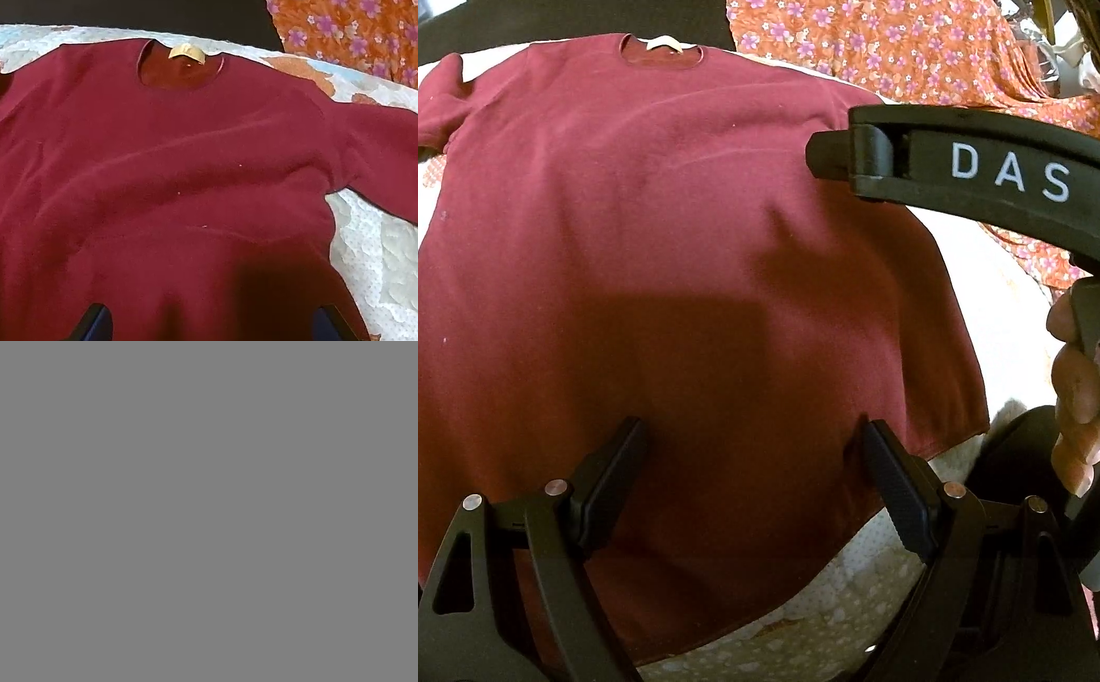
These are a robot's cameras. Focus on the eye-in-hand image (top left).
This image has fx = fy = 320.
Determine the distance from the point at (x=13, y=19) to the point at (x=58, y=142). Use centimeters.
42.2
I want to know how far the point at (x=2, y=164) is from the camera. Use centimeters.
25.3
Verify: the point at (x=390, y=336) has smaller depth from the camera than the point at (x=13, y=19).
yep
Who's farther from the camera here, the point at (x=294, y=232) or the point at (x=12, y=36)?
point at (x=12, y=36)
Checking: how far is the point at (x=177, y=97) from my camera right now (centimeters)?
32.6
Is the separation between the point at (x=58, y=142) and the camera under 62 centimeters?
yep
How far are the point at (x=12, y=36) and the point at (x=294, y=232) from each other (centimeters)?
52.1
